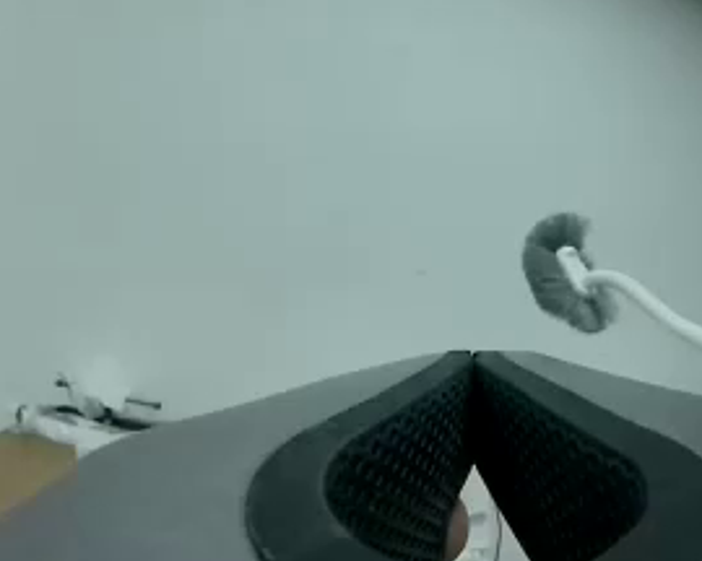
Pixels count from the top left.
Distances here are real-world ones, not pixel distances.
the spot at pixel [250, 211] distance from the spot at pixel [235, 151]: 16.1 cm.
the spot at pixel [204, 40] depth: 97.3 cm.
distance between the spot at pixel [427, 76] and the spot at pixel [204, 40]: 66.0 cm.
the spot at pixel [386, 193] distance from viewpoint: 102.9 cm.
camera depth of the spot at pixel [427, 76]: 103.5 cm.
the spot at pixel [328, 120] camera range: 101.1 cm.
camera depth of the spot at pixel [250, 211]: 99.8 cm.
the spot at pixel [235, 151] depth from viewpoint: 99.1 cm.
